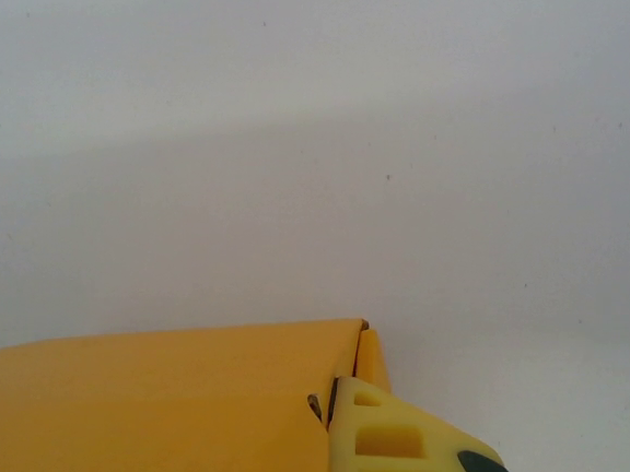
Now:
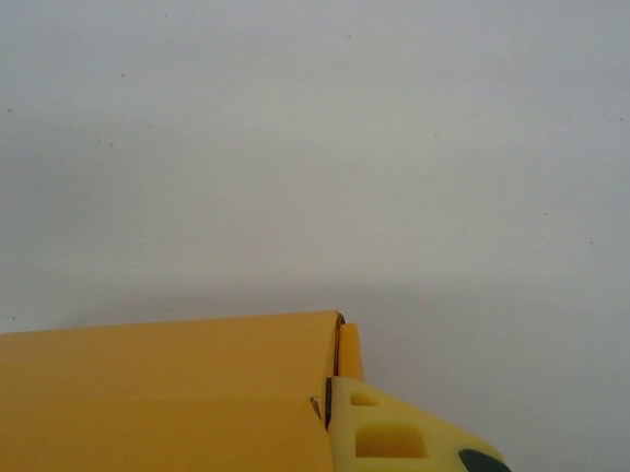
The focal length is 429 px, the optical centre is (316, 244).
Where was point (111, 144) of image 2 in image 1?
[4, 237]
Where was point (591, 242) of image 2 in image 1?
[581, 327]
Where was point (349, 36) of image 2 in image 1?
[261, 23]
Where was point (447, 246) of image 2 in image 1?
[412, 349]
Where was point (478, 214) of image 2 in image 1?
[446, 300]
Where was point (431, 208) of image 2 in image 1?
[389, 295]
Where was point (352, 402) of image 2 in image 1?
on the gripper
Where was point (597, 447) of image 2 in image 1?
out of view
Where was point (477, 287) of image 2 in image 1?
[449, 404]
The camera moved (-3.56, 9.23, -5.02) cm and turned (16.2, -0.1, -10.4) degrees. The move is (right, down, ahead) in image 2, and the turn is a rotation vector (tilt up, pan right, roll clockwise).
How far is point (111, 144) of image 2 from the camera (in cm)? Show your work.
Same point in image 1: (4, 237)
Lens distortion: small
Corrected for the turn = (4, 237) rotated by (-16.2, 0.1, 10.4) degrees = (-5, 302)
Shift in y = 302 − 144 = 158 px
Pixels from centre = 302 − 244 = 58 px
Depth = (focal length × move down − pixels from centre × move ahead) / shift = (429 × 9.23 − 58 × (-5.02)) / 158 = (3959.67 − (-291.16)) / 158 = 4250.83 / 158 = 26.9 cm
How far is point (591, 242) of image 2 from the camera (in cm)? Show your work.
Same point in image 1: (581, 327)
Lens distortion: small
Corrected for the turn = (581, 327) rotated by (-16.2, 0.1, 10.4) degrees = (581, 519)
Shift in y = 519 − 242 = 277 px
Pixels from centre = 519 − 244 = 275 px
Depth = (focal length × move down − pixels from centre × move ahead) / shift = (429 × 9.23 − 275 × (-5.02)) / 277 = (3959.67 − (-1380.5)) / 277 = 5340.17 / 277 = 19.3 cm
